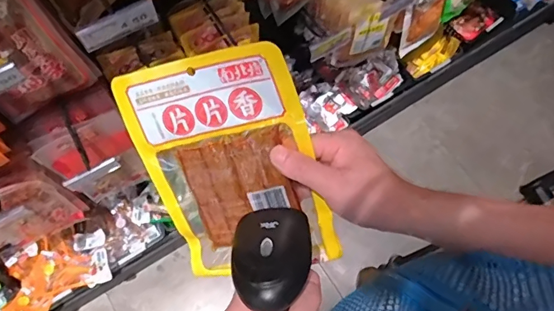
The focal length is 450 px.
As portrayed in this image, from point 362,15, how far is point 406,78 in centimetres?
43.7

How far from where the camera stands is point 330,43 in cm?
92.1

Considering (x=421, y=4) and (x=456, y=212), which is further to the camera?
(x=421, y=4)

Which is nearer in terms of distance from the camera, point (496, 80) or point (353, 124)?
point (353, 124)

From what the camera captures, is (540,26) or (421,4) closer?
(421,4)

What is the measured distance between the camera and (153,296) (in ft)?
4.487

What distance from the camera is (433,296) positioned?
0.335m

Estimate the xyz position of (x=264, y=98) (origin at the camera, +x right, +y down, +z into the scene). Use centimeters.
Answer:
(-1.1, -4.8, 37.9)

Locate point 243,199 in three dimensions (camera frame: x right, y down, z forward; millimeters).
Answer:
(-33, 43, 432)

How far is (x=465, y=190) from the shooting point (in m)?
1.556

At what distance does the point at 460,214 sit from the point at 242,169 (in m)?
0.193

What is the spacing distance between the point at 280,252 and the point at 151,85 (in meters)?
0.182

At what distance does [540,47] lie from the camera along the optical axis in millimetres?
1749

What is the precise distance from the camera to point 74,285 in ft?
3.792

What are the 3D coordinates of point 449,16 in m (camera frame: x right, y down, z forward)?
(0.479, -0.386, 1.243)

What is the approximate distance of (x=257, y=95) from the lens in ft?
1.243

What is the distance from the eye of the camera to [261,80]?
0.368 metres

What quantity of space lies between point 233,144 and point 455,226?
0.658 ft

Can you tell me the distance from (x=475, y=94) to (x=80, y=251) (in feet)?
4.692

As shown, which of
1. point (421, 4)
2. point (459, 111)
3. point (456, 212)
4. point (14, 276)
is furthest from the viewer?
point (459, 111)

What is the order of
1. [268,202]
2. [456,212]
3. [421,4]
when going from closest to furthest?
[456,212] < [268,202] < [421,4]

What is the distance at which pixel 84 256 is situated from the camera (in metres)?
1.206

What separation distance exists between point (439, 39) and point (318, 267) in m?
0.859
